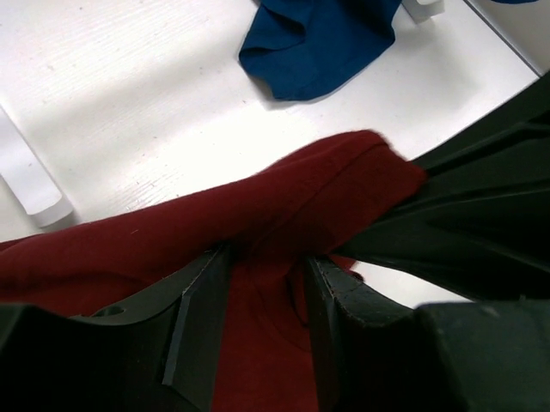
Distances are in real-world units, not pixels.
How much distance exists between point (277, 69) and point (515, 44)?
37.1 centimetres

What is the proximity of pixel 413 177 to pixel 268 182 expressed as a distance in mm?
47

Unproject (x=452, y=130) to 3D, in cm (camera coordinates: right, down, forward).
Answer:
(21.3, -9.8, 40.7)

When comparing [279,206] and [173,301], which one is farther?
[279,206]

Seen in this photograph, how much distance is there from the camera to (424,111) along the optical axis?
1.333 ft

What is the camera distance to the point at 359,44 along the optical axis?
401mm

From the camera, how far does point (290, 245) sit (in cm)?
12.5

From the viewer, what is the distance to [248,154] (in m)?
0.344

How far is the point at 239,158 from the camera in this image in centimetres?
34.1

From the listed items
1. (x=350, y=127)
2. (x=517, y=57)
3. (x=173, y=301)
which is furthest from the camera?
(x=517, y=57)

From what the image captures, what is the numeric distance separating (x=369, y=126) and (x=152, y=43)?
0.833ft

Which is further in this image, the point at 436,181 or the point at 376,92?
the point at 376,92

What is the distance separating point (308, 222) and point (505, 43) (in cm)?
54.4

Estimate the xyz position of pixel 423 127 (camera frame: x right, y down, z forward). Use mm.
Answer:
(174, -100, 399)

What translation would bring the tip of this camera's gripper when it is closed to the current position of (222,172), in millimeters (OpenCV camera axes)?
(-49, -54, 184)

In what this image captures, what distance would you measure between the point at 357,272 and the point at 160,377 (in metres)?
0.291

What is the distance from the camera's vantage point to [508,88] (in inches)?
17.54

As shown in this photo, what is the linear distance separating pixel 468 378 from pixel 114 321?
0.057 meters

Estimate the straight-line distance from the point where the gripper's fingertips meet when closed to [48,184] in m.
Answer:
0.229

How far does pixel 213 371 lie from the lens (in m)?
0.111

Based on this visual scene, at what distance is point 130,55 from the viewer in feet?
1.141

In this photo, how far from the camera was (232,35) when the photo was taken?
1.245ft

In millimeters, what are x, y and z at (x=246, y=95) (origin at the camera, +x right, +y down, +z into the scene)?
(-34, -124, 362)

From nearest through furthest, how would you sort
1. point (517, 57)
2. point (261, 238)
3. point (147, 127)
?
1. point (261, 238)
2. point (147, 127)
3. point (517, 57)

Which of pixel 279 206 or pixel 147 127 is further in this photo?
pixel 147 127

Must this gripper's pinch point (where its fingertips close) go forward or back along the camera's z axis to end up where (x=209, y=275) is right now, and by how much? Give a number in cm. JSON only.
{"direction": "back", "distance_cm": 4.5}

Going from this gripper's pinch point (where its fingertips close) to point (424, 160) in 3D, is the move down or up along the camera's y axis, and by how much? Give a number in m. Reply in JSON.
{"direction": "up", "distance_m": 0.030}
